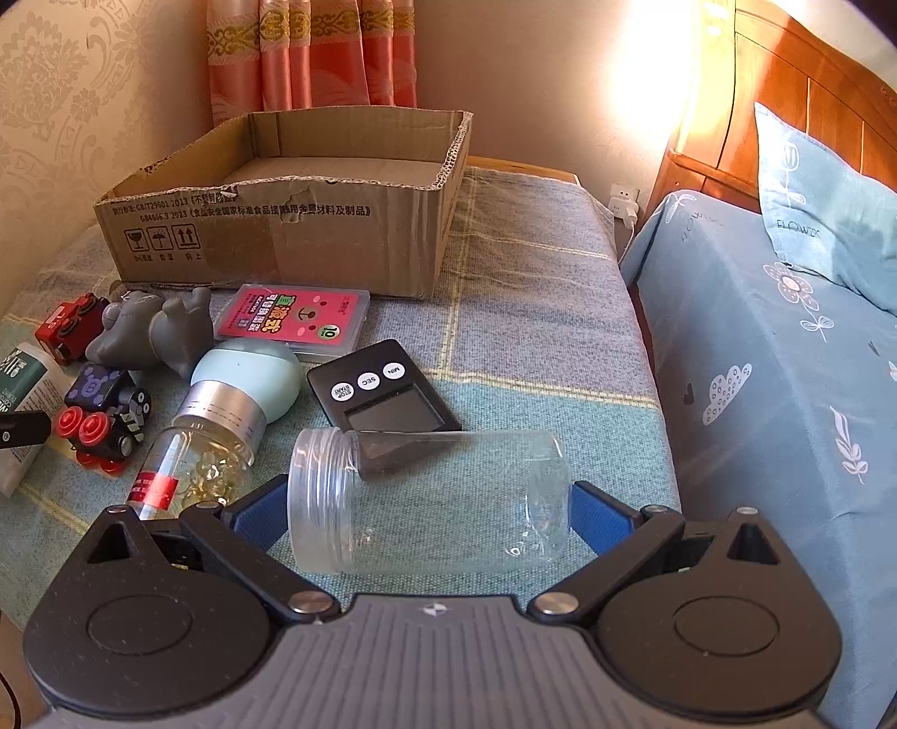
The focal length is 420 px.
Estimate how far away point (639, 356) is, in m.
0.237
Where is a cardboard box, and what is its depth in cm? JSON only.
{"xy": [328, 195], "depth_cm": 20.2}
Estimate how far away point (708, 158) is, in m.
0.732
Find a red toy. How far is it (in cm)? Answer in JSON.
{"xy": [85, 314], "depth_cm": 20.6}
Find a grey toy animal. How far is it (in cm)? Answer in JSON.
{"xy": [151, 330], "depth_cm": 18.3}
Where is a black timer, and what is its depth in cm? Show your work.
Position in the image: (375, 388)
Edge pixels: (330, 421), (429, 382)
Size in pixels = sqrt((429 - 330)**2 + (421 - 382)**2) = 106 px
Actual size ~ 5.1 cm
Distance from the camera = focal length * actual size / size in pixels = 420 * 5.1 / 106 = 20.2 cm
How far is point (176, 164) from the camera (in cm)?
28.3
